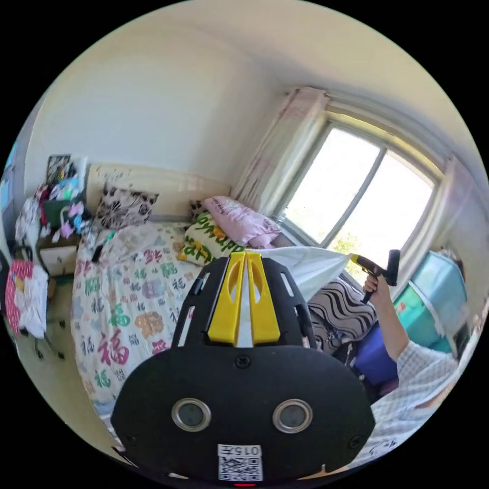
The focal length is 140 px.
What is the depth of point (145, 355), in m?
0.533
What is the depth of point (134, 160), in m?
1.092
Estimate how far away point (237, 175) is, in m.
1.869
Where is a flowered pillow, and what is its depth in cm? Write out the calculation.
Location: (204, 242)
Opposite edges: (191, 262), (223, 230)
Size in pixels = √((223 − 191)² + (262 − 230)²) = 45 px
Physical size ≈ 42.6 cm
Distance = focal length × physical size / size in pixels = 140 × 42.6 / 45 = 132.5 cm
